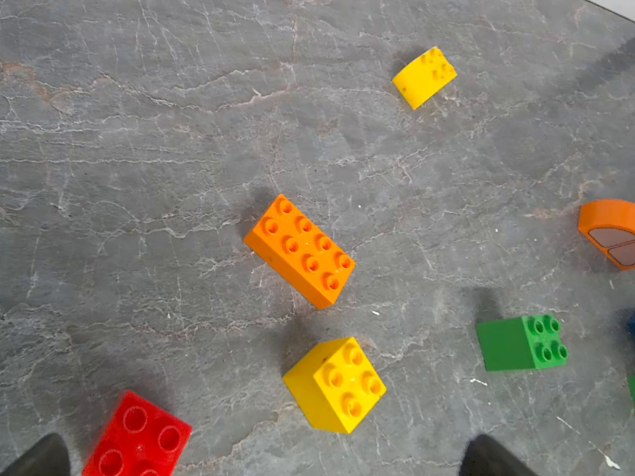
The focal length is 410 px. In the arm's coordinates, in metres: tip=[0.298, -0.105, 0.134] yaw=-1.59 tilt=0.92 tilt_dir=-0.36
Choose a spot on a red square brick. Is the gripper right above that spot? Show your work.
Red square brick: at (138, 451)
Going straight down, the gripper lands at: (185, 424)
Offset right in the picture ≈ -0.019 m
Offset up in the picture ≈ -0.009 m
Picture right, in the arm's axes = (cos(yaw), sin(yaw)) = (cos(-1.59), sin(-1.59)) = (-0.019, -1.000)
Picture up, in the arm's axes = (-sin(yaw), cos(yaw)) = (1.000, -0.019)
Move = offset right * picture right + offset up * picture up = -0.019 * (-0.019, -1.000) + (-0.009) * (1.000, -0.019) = (-0.009, 0.019) m
Target = tip + move = (0.298, -0.105) + (-0.009, 0.019) = (0.289, -0.086) m
Length of the move = sqrt((-0.009)^2 + 0.019^2) = 0.021 m
Lined up (within 0.02 m)? 0.021 >= 0.02, so no
